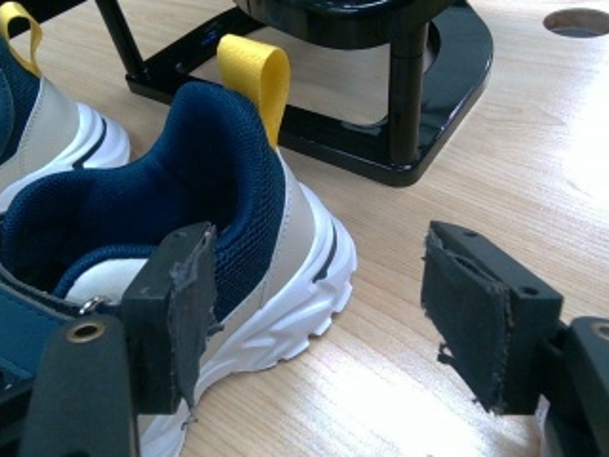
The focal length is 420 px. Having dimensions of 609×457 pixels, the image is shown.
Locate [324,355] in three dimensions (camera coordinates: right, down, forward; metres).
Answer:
(0.009, 0.056, 0.182)

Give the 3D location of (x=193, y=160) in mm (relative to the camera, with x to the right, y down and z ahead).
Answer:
(-43, -26, 156)

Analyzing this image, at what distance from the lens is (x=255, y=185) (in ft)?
0.440

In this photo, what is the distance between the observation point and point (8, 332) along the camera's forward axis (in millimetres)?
98

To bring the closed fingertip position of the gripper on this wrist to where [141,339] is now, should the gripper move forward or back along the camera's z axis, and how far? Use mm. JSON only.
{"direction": "back", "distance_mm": 44}

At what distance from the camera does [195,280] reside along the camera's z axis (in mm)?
82

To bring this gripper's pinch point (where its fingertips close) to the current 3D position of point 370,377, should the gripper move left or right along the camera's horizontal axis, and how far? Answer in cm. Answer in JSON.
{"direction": "right", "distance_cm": 2.4}

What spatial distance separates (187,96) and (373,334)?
12.6 centimetres

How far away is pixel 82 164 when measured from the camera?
248 mm

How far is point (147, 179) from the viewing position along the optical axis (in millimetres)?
159

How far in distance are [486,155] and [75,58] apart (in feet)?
1.334

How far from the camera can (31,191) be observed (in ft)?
0.420

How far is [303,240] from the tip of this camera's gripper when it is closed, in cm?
5.2

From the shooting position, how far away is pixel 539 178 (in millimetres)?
234

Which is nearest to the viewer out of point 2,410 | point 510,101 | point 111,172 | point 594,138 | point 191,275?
point 2,410

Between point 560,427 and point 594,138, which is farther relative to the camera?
point 594,138

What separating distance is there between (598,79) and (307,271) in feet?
0.836

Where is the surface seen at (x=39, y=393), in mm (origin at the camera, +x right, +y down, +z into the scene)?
(-35, 22, 52)

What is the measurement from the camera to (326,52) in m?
0.353

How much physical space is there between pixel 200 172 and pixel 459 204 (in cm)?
14.2

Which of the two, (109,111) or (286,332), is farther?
(109,111)

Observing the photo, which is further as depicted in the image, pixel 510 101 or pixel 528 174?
pixel 510 101

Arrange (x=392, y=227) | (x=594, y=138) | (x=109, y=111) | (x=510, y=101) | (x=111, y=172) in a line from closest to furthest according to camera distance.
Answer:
(x=111, y=172), (x=392, y=227), (x=594, y=138), (x=510, y=101), (x=109, y=111)

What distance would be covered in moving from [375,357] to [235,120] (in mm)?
114

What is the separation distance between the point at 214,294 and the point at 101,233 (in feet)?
0.282

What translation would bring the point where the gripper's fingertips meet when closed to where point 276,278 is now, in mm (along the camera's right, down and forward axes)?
(-14, 13, 42)

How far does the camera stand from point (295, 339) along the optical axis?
177mm
